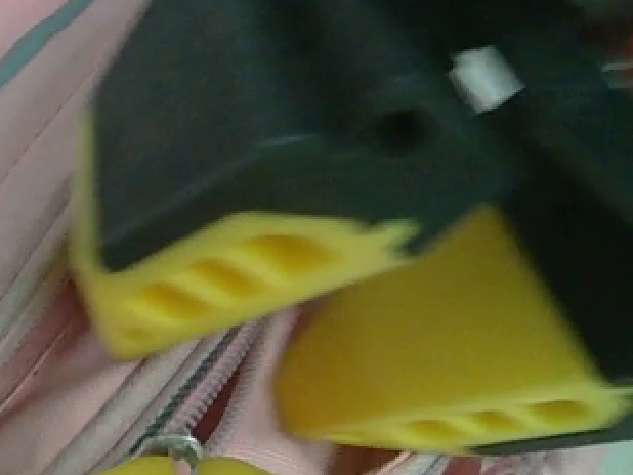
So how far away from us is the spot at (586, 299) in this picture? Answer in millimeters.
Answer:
128 mm
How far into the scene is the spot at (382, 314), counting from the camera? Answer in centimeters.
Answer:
15.1 cm
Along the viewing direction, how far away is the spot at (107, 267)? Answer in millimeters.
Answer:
104 mm
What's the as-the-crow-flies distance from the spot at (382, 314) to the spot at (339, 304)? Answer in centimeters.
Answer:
1.1 cm
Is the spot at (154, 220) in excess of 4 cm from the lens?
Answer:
yep
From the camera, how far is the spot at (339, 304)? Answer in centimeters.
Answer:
15.9 cm
